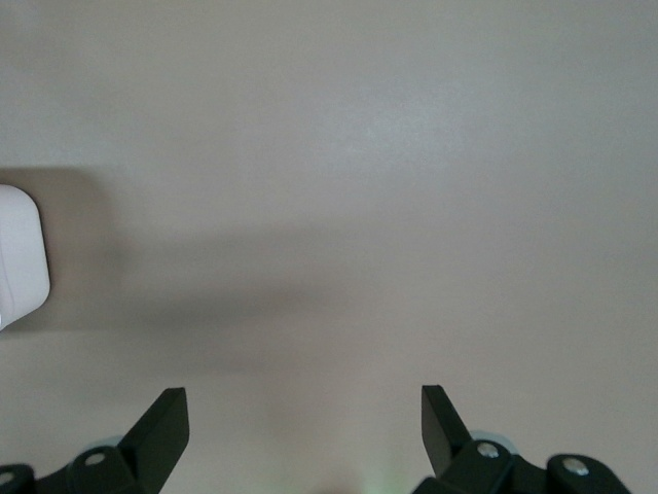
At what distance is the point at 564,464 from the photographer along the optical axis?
0.329ft

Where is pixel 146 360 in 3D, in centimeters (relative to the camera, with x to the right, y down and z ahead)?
(-30.3, 18.3, 64.7)

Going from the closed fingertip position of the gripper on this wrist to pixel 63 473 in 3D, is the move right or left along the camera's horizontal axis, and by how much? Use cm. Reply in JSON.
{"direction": "left", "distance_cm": 6.8}

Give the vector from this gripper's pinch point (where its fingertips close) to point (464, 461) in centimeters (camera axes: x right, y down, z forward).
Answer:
(4.6, -0.3, -5.8)

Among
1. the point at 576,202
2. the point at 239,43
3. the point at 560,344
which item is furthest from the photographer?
the point at 560,344

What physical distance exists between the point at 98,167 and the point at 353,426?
57.4 cm

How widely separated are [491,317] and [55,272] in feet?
2.26

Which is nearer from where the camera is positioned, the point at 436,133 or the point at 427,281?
the point at 436,133

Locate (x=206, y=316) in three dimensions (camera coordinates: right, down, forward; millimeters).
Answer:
(-199, 108, 631)

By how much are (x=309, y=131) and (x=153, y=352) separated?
1.414 ft

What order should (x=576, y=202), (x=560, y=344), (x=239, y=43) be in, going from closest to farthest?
(x=239, y=43) → (x=576, y=202) → (x=560, y=344)

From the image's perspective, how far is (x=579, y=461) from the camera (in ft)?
0.31

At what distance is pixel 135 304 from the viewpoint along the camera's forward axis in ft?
2.06

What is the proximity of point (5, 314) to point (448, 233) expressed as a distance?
2.028 ft

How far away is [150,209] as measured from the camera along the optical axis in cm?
59.9

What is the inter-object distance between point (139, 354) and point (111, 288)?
11.6cm

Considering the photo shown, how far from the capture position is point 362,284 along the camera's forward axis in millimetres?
617

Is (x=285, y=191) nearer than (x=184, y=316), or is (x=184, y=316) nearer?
(x=285, y=191)

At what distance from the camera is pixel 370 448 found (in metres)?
0.67

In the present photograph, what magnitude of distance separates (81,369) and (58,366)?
0.129 feet

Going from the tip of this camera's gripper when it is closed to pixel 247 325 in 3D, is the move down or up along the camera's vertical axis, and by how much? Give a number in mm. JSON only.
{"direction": "down", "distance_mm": 63}

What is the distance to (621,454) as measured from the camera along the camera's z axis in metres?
0.67

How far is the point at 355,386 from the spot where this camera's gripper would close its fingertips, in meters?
0.52

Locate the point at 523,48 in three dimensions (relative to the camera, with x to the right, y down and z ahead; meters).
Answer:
(0.267, -0.277, 0.547)

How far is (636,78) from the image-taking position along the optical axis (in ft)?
1.81

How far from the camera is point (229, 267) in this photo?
2.016ft

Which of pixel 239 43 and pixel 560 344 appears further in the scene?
pixel 560 344
